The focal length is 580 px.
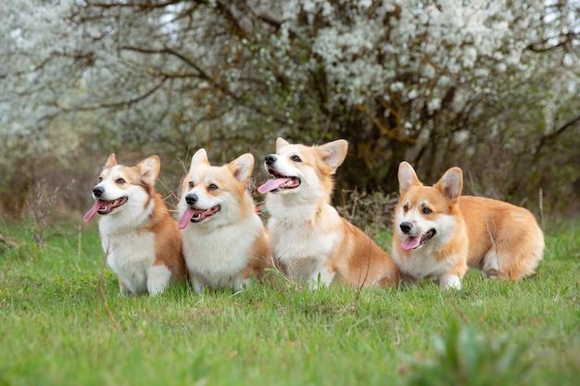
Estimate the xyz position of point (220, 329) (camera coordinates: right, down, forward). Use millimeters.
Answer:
(-424, 825, 3520)

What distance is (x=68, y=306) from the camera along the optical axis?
422 cm

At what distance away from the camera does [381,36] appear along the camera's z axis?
8.38 meters

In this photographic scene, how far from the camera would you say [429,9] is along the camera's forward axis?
7688mm

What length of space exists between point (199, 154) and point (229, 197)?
0.65 m

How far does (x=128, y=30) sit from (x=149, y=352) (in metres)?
7.75

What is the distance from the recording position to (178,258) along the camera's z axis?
5004mm

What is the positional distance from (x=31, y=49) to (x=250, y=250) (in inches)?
230

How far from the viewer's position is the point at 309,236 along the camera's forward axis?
4.74 meters

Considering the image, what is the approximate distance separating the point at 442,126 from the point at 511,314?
23.6ft

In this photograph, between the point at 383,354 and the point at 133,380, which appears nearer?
the point at 133,380

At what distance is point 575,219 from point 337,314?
8.22 m

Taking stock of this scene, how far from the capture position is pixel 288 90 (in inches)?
369

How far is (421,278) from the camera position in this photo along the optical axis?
200 inches

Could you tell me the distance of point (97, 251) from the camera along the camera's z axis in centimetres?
766

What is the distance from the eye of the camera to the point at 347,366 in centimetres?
280

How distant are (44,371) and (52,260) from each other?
441 cm

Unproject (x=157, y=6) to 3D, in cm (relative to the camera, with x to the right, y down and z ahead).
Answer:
(-210, -296, 920)

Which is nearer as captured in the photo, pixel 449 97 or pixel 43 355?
pixel 43 355

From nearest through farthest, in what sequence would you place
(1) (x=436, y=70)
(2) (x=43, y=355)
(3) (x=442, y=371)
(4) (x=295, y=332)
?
(3) (x=442, y=371), (2) (x=43, y=355), (4) (x=295, y=332), (1) (x=436, y=70)

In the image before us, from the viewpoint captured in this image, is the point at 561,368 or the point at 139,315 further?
the point at 139,315

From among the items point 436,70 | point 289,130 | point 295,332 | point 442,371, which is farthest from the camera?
point 289,130

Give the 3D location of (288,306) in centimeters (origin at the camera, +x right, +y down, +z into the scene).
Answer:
(-1, 79, 402)
